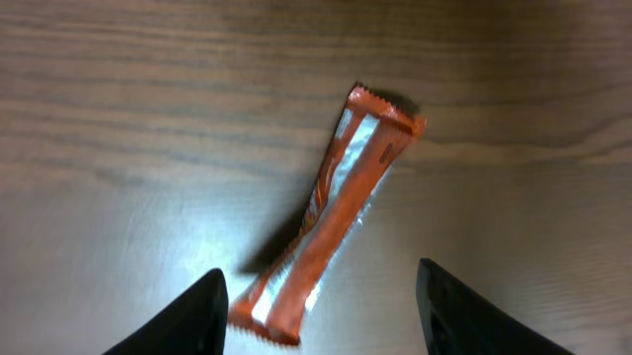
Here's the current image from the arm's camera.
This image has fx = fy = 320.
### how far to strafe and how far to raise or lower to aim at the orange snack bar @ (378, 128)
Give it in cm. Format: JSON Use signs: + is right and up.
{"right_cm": 4.1, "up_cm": 1.4}

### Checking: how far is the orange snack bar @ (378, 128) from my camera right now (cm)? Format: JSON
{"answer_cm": 20.5}

